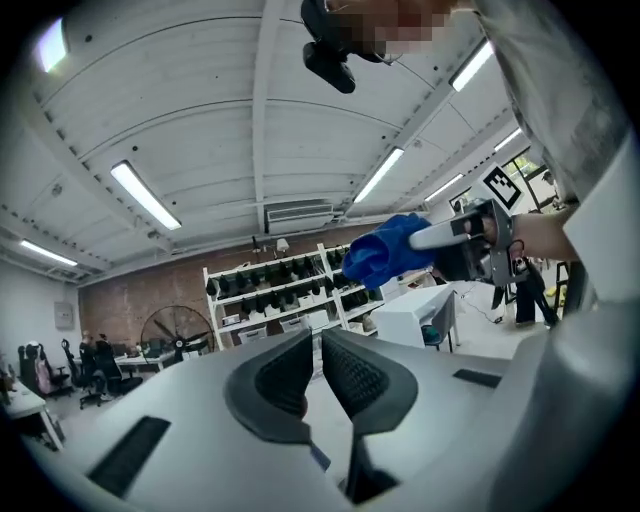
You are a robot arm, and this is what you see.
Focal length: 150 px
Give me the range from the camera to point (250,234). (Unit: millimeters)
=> 3240 mm
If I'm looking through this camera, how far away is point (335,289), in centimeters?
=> 261.1 cm
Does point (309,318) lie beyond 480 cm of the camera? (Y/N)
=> N
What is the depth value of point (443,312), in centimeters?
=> 103.9 cm
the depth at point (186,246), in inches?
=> 105.2 in
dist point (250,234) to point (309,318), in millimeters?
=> 2234 mm
